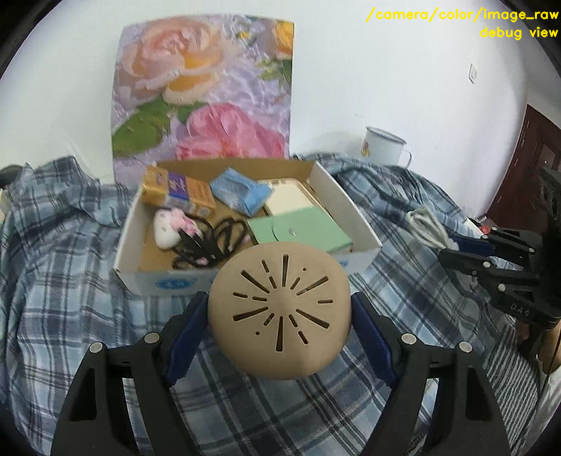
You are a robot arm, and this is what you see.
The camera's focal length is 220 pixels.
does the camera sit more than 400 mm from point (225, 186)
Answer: no
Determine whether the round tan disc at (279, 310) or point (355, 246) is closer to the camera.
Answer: the round tan disc at (279, 310)
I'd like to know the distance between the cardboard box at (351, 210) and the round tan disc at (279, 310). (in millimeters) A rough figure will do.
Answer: 176 mm
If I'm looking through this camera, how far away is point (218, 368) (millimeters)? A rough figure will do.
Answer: 129 mm
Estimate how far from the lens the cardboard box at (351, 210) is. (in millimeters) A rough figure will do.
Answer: 243 mm
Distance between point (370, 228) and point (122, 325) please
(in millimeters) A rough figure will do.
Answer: 249 mm
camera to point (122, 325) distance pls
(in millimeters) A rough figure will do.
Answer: 127 mm
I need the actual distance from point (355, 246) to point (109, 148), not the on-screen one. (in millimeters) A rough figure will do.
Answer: 454 mm
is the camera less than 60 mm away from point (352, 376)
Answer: no
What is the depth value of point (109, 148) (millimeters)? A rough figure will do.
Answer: 292 mm
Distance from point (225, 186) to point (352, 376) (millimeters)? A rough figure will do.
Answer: 238 mm
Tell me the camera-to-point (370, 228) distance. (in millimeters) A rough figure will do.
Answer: 213 mm
